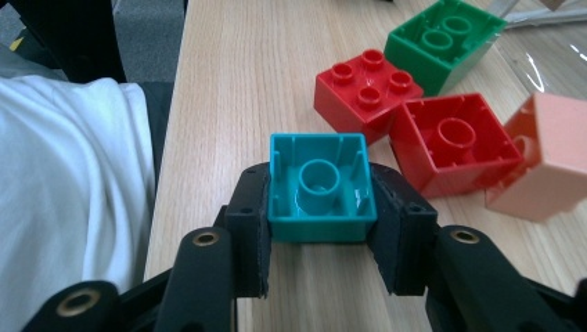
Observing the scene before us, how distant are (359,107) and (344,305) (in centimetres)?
6.9

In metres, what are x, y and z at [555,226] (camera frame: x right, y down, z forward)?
(0.096, 0.022, 0.109)

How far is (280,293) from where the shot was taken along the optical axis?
96 mm

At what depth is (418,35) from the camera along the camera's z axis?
139 mm

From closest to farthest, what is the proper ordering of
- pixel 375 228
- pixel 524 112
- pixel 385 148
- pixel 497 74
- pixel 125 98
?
pixel 375 228
pixel 524 112
pixel 385 148
pixel 497 74
pixel 125 98

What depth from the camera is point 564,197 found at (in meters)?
0.093

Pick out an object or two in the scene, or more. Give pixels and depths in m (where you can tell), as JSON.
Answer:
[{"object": "pink brick", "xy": [547, 157], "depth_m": 0.087}, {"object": "green brick", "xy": [443, 43], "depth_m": 0.132}, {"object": "teal brick", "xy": [319, 188]}]

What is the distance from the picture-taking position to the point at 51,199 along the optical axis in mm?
137

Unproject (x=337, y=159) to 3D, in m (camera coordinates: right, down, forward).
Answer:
(0.014, -0.002, 0.097)

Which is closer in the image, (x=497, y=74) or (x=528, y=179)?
(x=528, y=179)

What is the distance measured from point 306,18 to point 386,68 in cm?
7.6

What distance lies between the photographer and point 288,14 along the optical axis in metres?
0.179

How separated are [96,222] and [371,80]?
0.458 ft

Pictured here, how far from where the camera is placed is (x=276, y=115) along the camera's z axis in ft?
0.448

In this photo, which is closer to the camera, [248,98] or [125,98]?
[248,98]

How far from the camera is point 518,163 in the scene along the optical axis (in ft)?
0.315

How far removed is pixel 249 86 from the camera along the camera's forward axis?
0.147m

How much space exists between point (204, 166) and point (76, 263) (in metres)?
0.075
